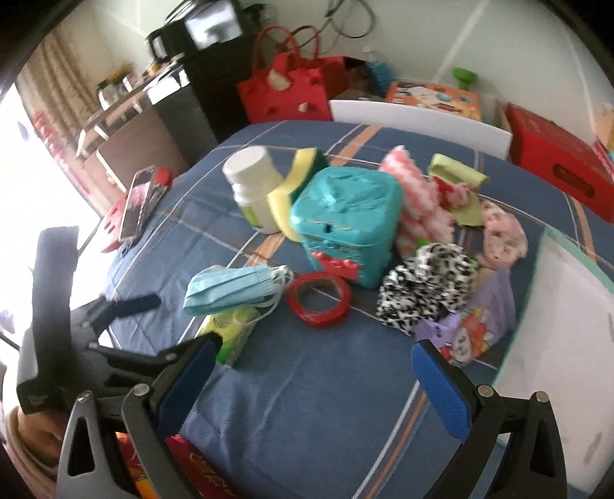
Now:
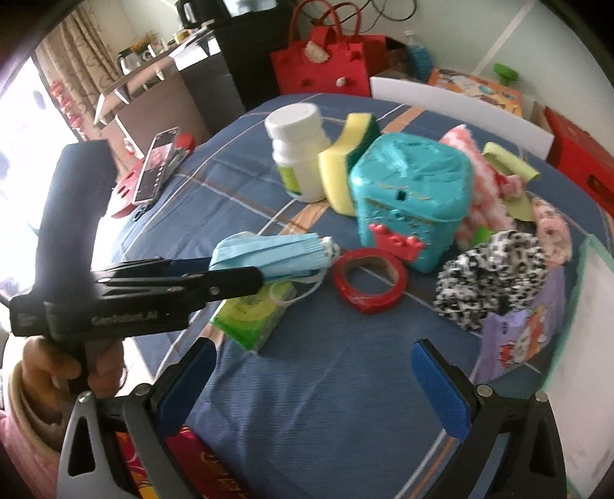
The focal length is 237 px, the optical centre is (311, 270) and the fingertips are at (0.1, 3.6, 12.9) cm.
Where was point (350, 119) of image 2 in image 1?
[298, 156]
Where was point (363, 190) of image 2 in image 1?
[298, 226]
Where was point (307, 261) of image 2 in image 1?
[259, 289]
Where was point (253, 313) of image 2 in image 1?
[225, 334]
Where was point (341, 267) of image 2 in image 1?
[295, 290]
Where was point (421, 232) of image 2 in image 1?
[352, 256]
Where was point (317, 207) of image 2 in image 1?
[277, 237]
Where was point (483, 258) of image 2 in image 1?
[410, 272]
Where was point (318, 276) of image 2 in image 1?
[274, 300]
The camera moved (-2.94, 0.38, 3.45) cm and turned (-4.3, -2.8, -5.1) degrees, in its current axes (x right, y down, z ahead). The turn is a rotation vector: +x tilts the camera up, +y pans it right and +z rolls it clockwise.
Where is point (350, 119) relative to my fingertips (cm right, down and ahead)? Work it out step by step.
In image 1: (298, 156)
Lens distortion: too large to triangulate
Estimated depth: about 19.9 cm
Right of the camera: about 4.0 cm
Down from the camera: about -15.1 cm
From the fingertips = (right, down, depth) - fingertips = (4.0, -15.1, 19.9) - (0.1, 3.6, 12.9) = (3.9, -18.7, 7.0) cm
Would the fingertips close on that exact spot? no
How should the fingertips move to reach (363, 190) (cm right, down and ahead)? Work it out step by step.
In image 1: (298, 226)
Lens distortion: small
With the camera's turn undone = (298, 226) rotated by (4.3, 2.8, 5.1) degrees = (314, 207)
Parallax in x = 314 - 363 = -49 px
Pixels from centre = 314 - 311 = 3 px
Depth = (focal length * move right - pixels from centre * move ahead) / parallax = (237 * (-2.94) - 3 * 3.45) / (-49) = (-696.78 - 10.35) / (-49) = -707.13 / (-49) = 14.4 cm
Right of the camera: about 3.4 cm
Down from the camera: about -5.2 cm
From the fingertips = (right, down, depth) - fingertips = (3.4, -5.2, 14.4) - (0.1, 3.6, 12.9) = (3.3, -8.8, 1.5) cm
Would the fingertips close on that exact spot? no
